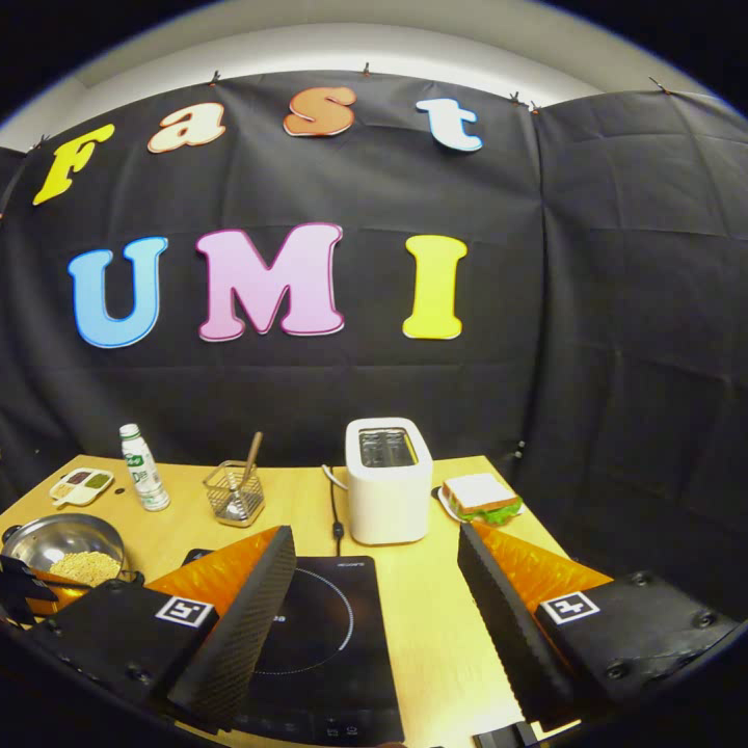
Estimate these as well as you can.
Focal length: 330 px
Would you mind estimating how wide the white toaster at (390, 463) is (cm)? About 12.1 centimeters, judging by the image.
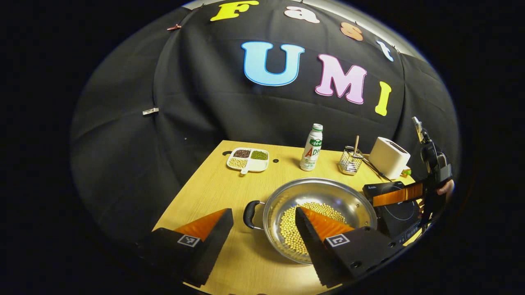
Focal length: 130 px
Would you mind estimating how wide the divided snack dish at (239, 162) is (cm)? About 16.4 centimeters, judging by the image.
